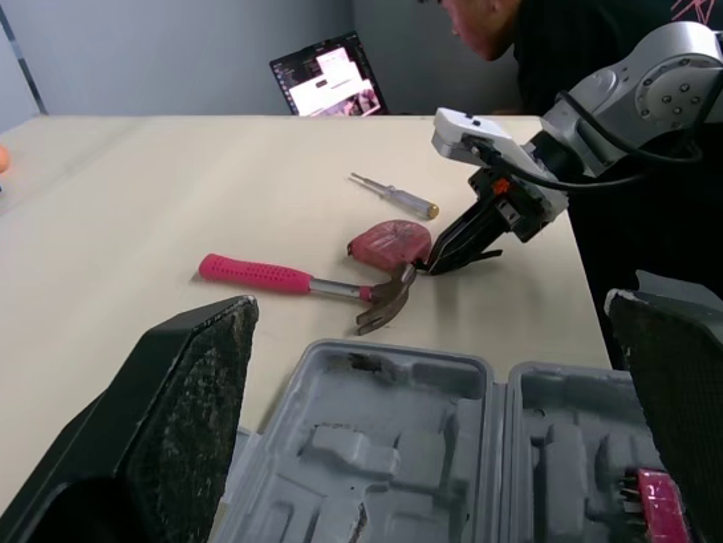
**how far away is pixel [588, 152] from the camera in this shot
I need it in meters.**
0.35 meters, roughly.

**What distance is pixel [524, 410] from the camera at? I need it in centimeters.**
Roughly 29 centimeters.

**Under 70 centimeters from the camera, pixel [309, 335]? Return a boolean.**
true

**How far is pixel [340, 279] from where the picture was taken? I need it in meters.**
Around 0.42 meters.

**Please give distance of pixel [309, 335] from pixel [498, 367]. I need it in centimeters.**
Around 13 centimeters.

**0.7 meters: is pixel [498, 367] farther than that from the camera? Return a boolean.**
false

